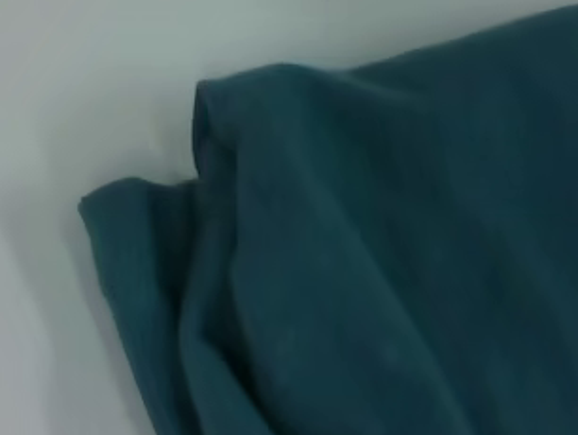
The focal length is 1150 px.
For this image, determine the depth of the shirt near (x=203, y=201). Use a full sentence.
The z-distance from the camera to the shirt near (x=203, y=201) is 8.8 inches.
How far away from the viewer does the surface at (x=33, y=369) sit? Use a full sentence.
In this image, the depth of the surface at (x=33, y=369) is roughly 8.3 inches.
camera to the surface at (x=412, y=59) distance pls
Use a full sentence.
The surface at (x=412, y=59) appears at a camera distance of 10.0 inches.
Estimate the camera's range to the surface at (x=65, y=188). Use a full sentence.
The distance between the lens and the surface at (x=65, y=188) is 9.0 inches.
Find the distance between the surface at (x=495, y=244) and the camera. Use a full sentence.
From the look of it, the surface at (x=495, y=244) is 9.3 inches from the camera.
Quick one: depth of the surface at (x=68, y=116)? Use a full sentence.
From the look of it, the surface at (x=68, y=116) is 9.2 inches from the camera.
